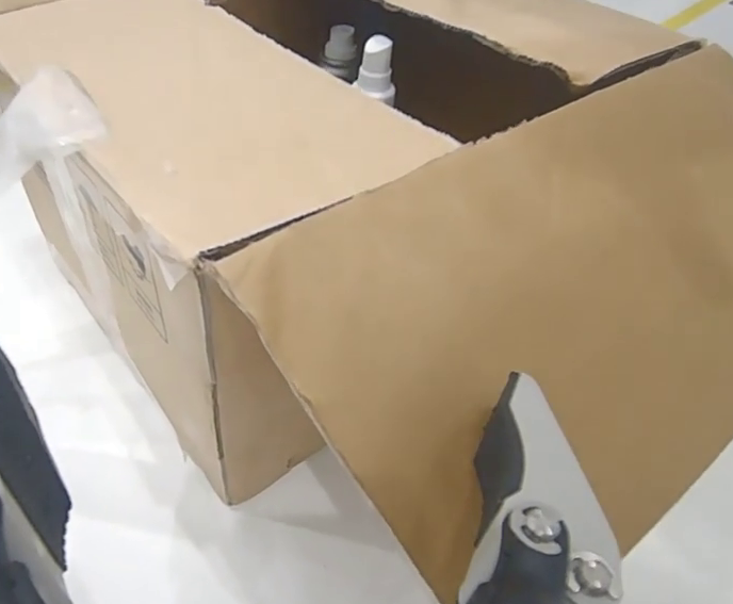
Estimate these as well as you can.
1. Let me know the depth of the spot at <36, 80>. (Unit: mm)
180 millimeters from the camera.
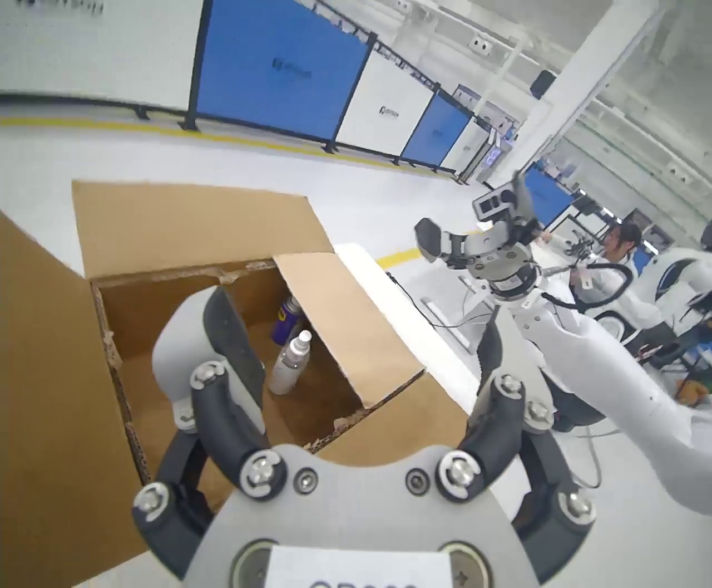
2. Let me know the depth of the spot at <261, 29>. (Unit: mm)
1882 millimeters from the camera.
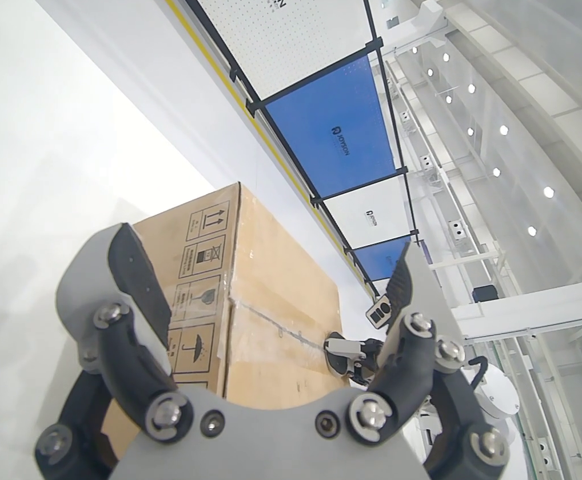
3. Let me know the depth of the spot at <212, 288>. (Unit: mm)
211 millimeters from the camera.
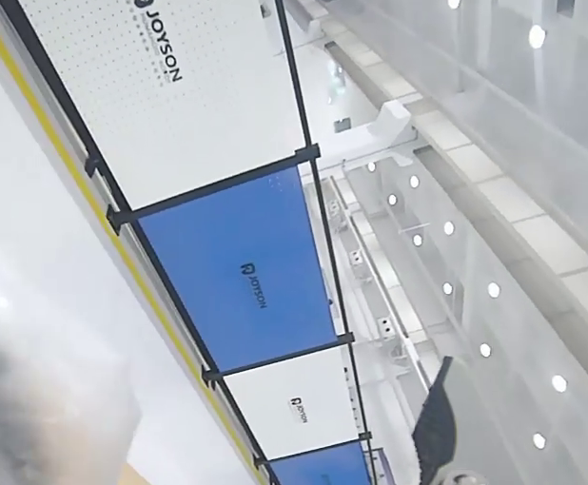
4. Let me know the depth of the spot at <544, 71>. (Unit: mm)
6148 millimeters from the camera.
